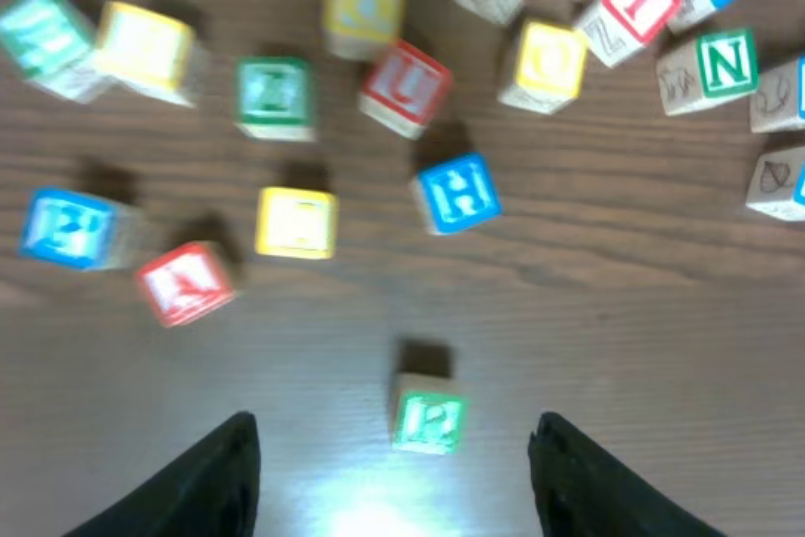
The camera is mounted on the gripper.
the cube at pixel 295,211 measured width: 1.4 in
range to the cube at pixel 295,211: 8.6 in
